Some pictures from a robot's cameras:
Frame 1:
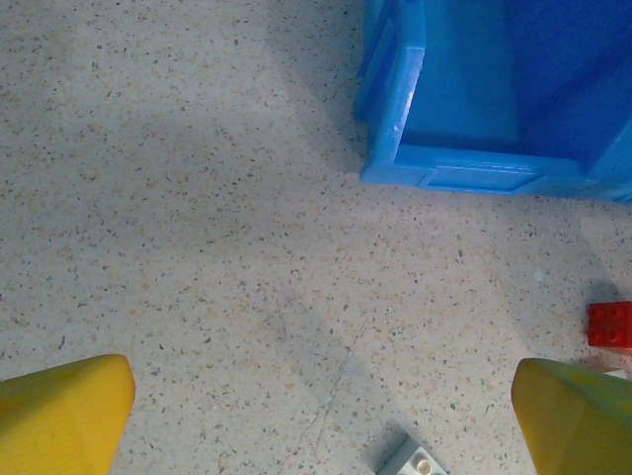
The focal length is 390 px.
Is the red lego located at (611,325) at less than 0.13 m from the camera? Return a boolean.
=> false
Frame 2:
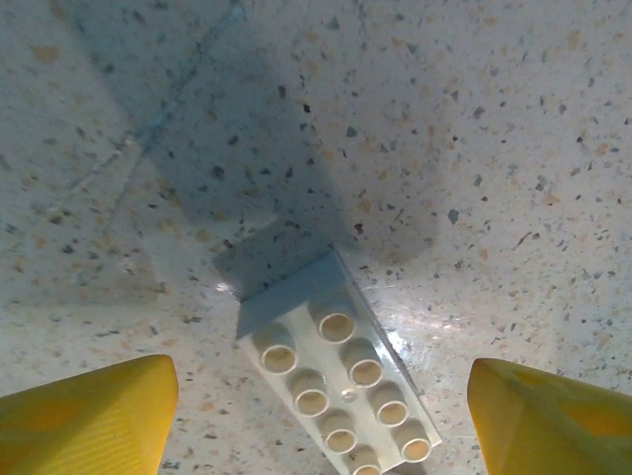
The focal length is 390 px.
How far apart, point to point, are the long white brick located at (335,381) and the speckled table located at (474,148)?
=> about 0.073 m
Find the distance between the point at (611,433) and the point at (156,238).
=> about 0.107 m
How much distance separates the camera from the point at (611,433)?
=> about 0.067 m
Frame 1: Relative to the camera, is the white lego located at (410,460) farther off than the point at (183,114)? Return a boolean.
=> false
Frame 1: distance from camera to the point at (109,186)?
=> about 0.256 m
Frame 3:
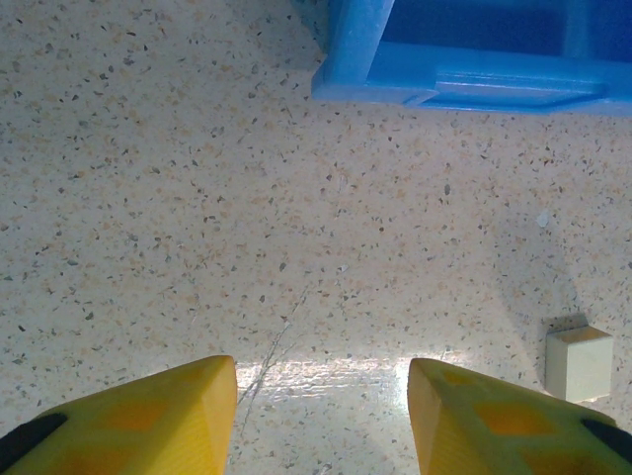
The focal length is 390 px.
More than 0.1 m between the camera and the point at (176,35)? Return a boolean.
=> true
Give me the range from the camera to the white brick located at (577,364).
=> about 0.219 m
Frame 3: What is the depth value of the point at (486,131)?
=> about 0.202 m
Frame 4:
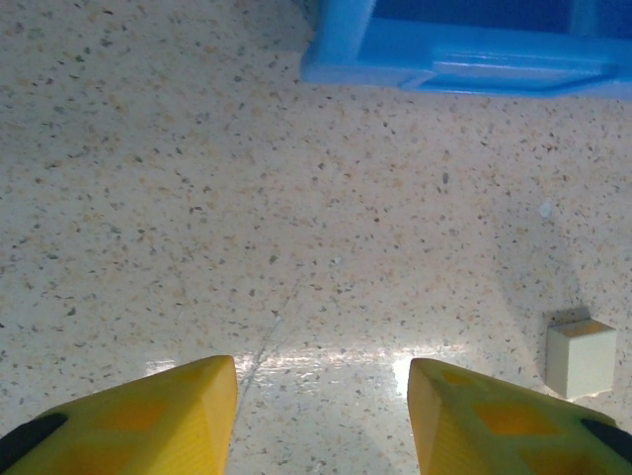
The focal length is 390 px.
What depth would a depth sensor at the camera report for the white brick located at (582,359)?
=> about 0.213 m
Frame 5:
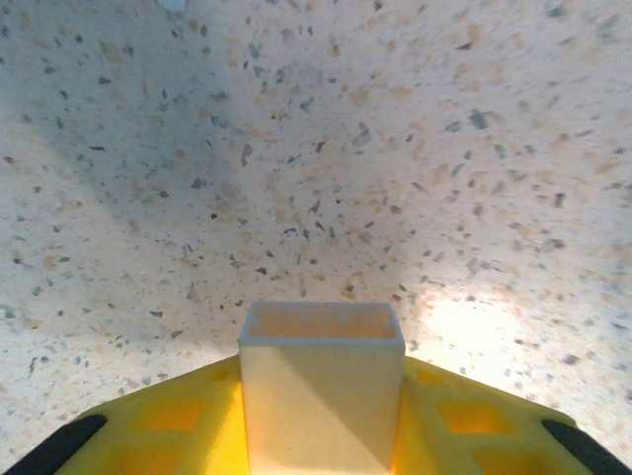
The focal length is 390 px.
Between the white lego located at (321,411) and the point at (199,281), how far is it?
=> about 0.045 m
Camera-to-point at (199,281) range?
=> about 0.100 m
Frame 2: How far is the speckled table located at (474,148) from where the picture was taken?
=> about 0.105 m
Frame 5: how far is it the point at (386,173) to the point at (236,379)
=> about 0.057 m
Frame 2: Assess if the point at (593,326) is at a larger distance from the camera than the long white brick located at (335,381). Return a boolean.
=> true
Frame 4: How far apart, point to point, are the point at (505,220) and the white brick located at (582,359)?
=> about 0.092 m
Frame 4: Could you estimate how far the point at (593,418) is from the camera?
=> about 0.062 m
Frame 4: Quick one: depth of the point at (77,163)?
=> about 0.159 m
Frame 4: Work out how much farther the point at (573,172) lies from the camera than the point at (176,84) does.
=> about 0.047 m
